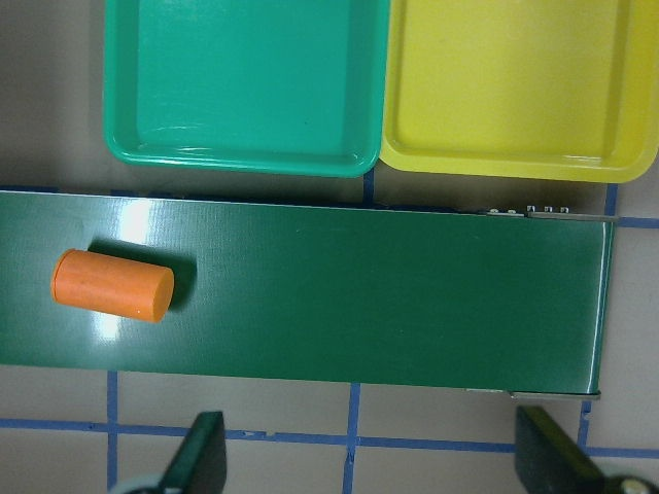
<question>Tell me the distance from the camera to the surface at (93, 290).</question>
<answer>37.7 centimetres</answer>
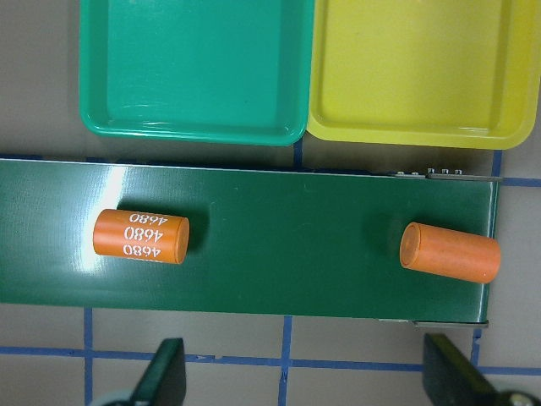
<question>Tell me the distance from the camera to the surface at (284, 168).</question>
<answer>46.6 centimetres</answer>
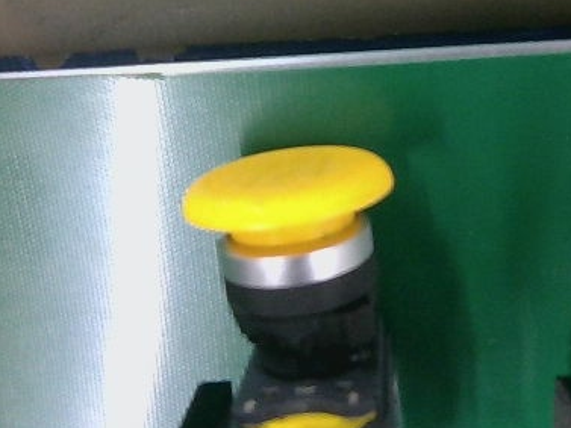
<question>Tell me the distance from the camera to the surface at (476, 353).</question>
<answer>15.7 centimetres</answer>
